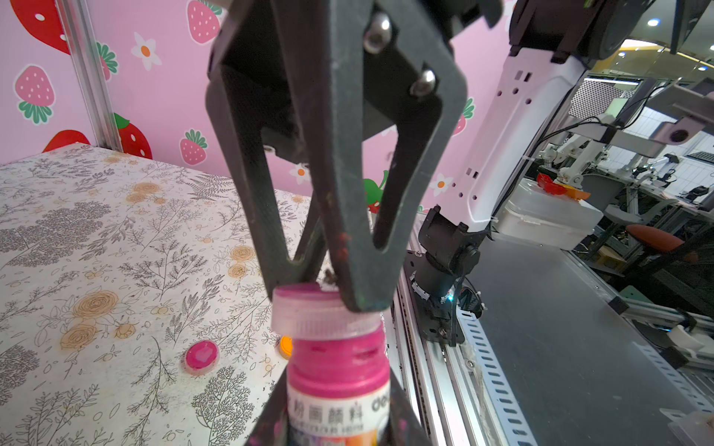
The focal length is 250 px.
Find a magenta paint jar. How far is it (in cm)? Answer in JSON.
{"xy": [335, 422], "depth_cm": 6.0}
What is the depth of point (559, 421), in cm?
31.1
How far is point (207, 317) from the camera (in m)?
0.312
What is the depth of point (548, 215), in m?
0.670
